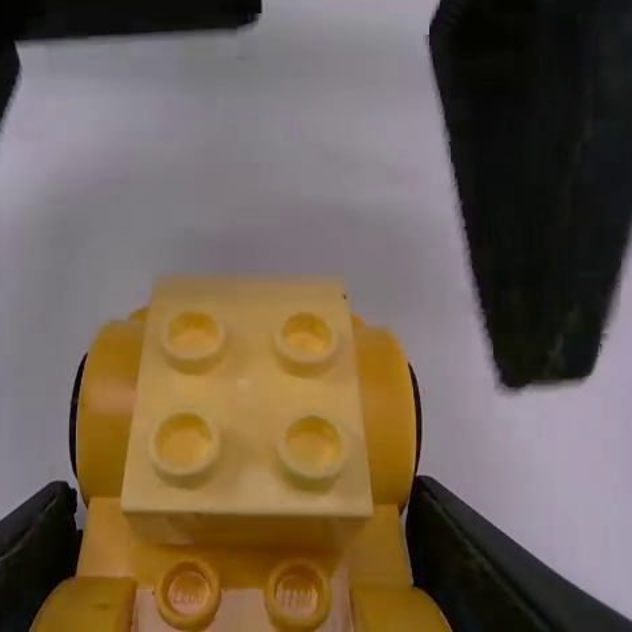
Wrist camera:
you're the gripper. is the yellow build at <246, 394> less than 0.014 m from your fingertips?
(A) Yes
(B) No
(B) No
